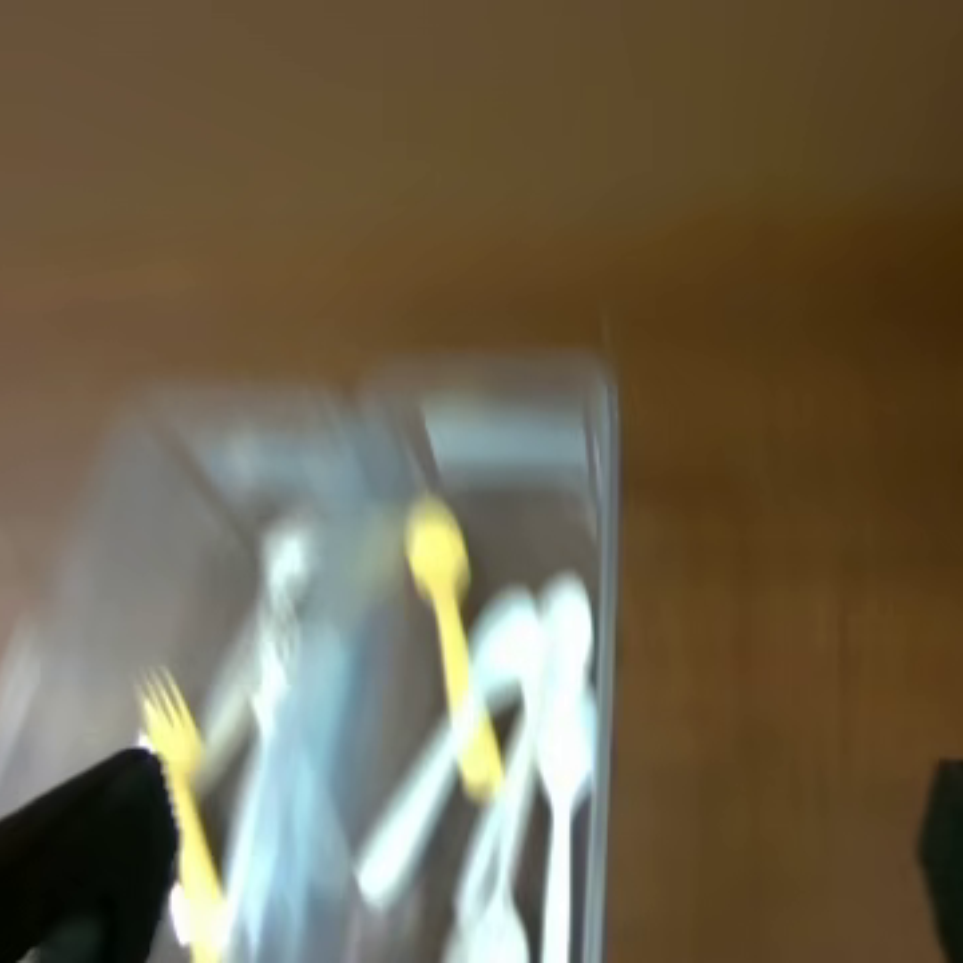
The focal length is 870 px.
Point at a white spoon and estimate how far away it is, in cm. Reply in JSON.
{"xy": [509, 627], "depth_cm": 45.6}
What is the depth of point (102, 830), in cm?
8.0
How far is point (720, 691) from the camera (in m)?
0.445
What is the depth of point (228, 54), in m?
0.538
